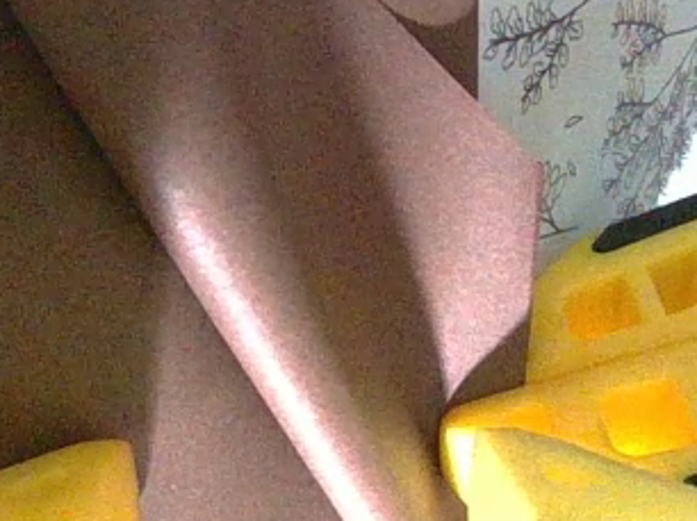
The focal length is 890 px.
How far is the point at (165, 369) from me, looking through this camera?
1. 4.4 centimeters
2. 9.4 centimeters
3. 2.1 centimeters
2
